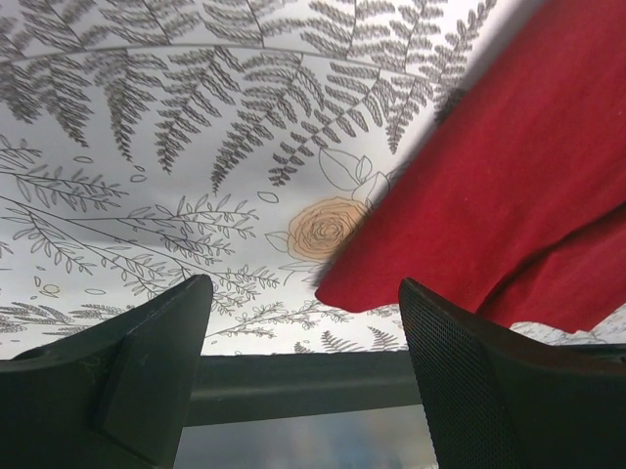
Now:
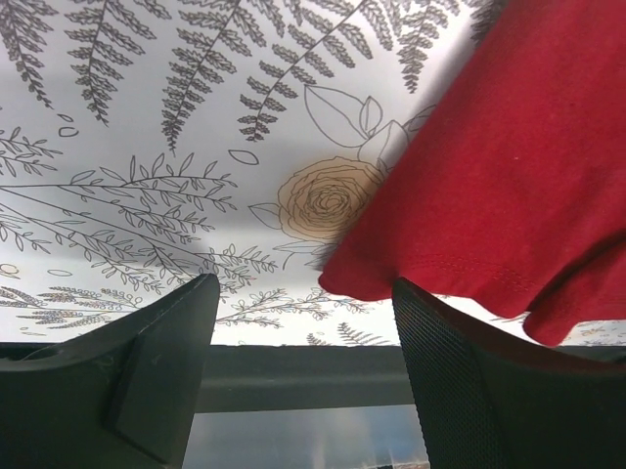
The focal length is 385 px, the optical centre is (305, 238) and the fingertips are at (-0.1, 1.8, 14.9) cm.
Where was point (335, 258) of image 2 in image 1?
[329, 274]
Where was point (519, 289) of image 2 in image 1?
[469, 297]
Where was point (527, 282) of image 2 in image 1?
[475, 291]
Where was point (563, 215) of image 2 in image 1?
[499, 239]
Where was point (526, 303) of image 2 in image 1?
[475, 307]
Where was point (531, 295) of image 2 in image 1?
[478, 301]
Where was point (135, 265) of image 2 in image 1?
[162, 283]
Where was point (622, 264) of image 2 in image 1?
[544, 275]
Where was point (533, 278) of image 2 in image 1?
[479, 288]
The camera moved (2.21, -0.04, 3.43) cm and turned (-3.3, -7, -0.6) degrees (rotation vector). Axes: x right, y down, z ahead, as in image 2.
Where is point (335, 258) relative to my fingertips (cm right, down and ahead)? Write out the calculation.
Match in image 1: (329, 274)
Lens distortion: small
With the camera's turn undone = (329, 274) rotated by (3.3, 7, 0.6) degrees = (376, 253)
Shift in x = 376 - 335 = 41 px
Pixels from centre = 376 - 305 = 71 px
Depth = (focal length × move right - pixels from centre × move ahead) / shift = (385 × 2.21 - 71 × 3.43) / 41 = (850.85 - 243.53) / 41 = 607.32 / 41 = 14.8 cm
Right of the camera = (x - centre x) × depth / focal length = (335 - 305) × 14.8 / 385 = 1.2 cm
Down from the camera = (y - centre y) × depth / focal length = (258 - 238) × 14.8 / 385 = 0.8 cm
Offset = (right, down, depth) - fingertips = (1.2, 0.8, 14.8) - (-0.1, 1.8, 14.9) = (1.3, -1.0, -0.1) cm
Between the fingers? maybe
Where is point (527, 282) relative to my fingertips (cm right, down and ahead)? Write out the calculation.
Match in image 1: (475, 291)
Lens distortion: small
With the camera's turn undone = (475, 291) rotated by (3.3, 7, 0.6) degrees = (533, 273)
Shift in y = 273 - 282 = -9 px, too small to triangulate
Depth by eye ≈ 16.3 cm
Right of the camera = (x - centre x) × depth / focal length = (527 - 305) × 16.3 / 385 = 9.4 cm
Down from the camera = (y - centre y) × depth / focal length = (282 - 238) × 16.3 / 385 = 1.9 cm
Offset = (right, down, depth) - fingertips = (9.4, 1.9, 16.3) - (-0.1, 1.8, 14.9) = (9.5, 0.1, 1.4) cm
Between the fingers? no
